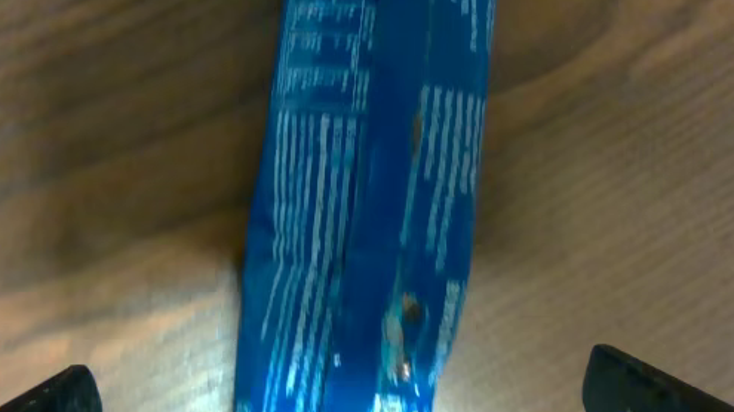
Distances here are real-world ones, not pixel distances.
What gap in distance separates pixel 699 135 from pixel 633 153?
0.023 m

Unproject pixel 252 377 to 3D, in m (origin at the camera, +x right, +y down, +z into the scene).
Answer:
(-0.028, 0.042, 0.114)

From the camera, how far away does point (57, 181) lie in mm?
125

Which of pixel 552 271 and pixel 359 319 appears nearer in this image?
pixel 359 319

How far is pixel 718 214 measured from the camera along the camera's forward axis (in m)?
0.165

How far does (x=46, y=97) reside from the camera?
124 millimetres

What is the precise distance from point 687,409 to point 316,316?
70 mm

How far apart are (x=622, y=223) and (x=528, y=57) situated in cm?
6.0

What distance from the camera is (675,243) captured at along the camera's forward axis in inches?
6.38

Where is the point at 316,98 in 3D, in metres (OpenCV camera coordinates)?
(-0.012, -0.025, 0.112)

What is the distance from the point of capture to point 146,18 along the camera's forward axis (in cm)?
12.8

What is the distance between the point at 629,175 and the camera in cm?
15.8

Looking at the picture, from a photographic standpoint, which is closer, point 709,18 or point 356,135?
point 356,135

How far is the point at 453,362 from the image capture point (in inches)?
5.86

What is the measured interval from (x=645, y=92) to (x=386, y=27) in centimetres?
9.6

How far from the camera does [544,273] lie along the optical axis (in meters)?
0.154

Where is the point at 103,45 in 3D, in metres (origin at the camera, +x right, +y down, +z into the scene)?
(-0.072, -0.044, 0.126)

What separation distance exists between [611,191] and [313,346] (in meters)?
0.107

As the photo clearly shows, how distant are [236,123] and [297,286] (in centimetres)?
5.1

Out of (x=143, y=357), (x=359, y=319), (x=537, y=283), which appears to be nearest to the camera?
(x=359, y=319)

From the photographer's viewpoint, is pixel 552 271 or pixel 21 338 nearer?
pixel 21 338

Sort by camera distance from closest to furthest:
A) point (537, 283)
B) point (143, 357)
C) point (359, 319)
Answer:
point (359, 319) < point (143, 357) < point (537, 283)

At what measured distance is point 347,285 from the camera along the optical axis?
110 mm
